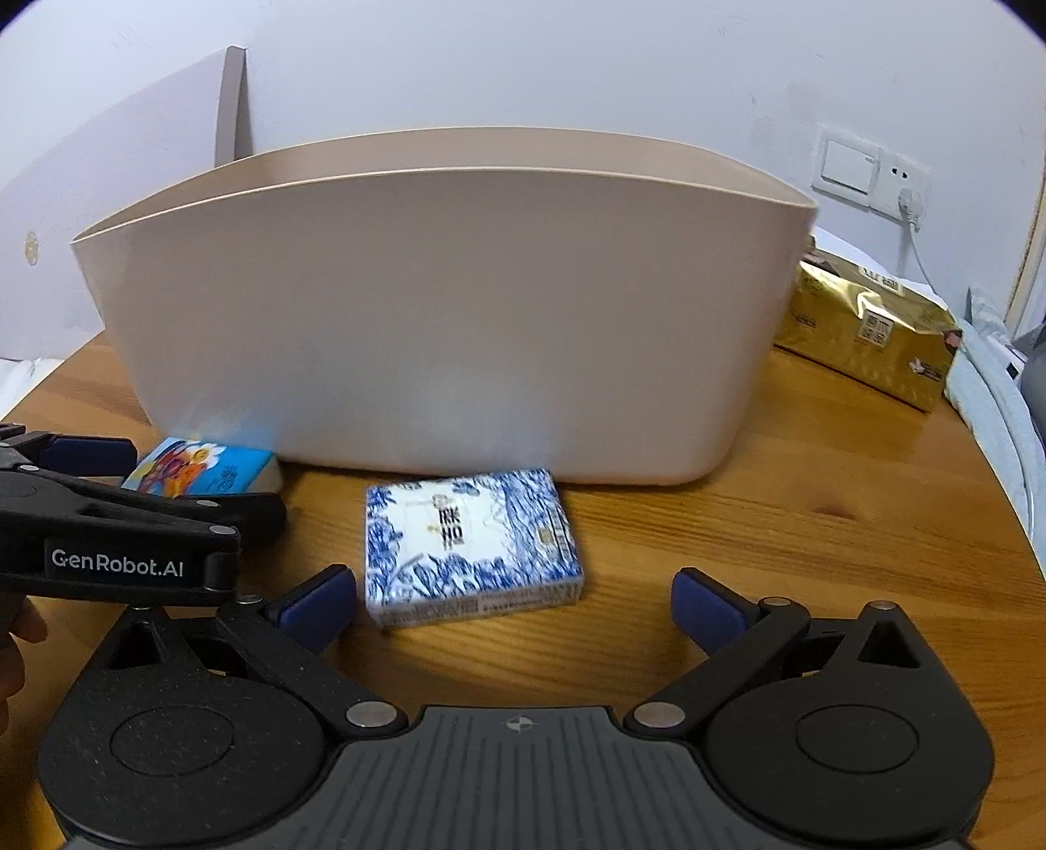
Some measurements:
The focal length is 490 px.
<question>What's the grasp width for the blue-and-white floral tissue pack?</question>
<answer>roughly 6.2 cm</answer>
<question>Is the gold tissue package or the beige plastic bin the nearer one?</question>
<answer>the beige plastic bin</answer>
<question>Estimate the distance that separates the blue-and-white floral tissue pack at x=481, y=544 and the gold tissue package at x=855, y=320.</question>
<answer>roughly 26.4 cm</answer>
